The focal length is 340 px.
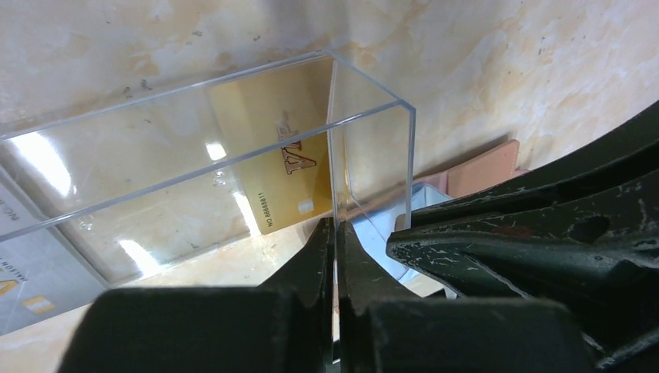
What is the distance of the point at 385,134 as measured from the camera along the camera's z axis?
0.622ft

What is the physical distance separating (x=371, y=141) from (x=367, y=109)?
2.1 cm

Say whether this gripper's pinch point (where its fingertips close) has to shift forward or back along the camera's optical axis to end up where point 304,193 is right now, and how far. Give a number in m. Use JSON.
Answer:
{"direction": "forward", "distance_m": 0.030}

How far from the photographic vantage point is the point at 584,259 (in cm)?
9.2

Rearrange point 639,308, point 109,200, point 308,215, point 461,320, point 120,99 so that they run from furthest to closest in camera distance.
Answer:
point 308,215 → point 109,200 → point 120,99 → point 639,308 → point 461,320

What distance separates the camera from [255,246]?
20.0cm

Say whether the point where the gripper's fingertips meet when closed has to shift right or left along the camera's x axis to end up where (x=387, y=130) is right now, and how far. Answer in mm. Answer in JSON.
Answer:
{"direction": "right", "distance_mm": 29}

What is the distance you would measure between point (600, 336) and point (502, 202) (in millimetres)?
48

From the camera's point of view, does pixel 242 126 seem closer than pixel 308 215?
Yes

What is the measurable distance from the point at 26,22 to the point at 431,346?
0.145 m

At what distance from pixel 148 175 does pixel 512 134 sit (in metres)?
0.226

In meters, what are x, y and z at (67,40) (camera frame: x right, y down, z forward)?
(-0.089, -0.049, 0.111)

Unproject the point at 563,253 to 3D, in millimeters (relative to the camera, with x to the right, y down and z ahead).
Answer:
(64, 19, 94)

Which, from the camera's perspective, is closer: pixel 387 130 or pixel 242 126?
pixel 242 126

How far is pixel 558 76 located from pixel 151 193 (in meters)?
0.250

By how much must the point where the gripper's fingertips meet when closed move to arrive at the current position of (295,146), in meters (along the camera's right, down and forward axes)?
(-0.019, -0.039, 0.013)

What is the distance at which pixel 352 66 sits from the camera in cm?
15.1

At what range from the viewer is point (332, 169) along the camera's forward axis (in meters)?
0.180

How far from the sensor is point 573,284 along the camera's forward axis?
10.3 cm

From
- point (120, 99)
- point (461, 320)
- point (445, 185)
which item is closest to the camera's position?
point (461, 320)

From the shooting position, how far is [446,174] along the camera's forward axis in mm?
219

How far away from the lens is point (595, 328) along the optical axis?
101 mm

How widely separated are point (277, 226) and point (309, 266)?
9.8cm

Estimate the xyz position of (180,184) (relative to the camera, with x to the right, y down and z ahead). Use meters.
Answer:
(-0.073, -0.001, 0.158)

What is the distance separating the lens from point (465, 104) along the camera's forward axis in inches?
7.82

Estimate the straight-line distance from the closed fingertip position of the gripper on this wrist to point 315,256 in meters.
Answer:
0.050

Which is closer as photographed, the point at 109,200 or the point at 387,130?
the point at 109,200
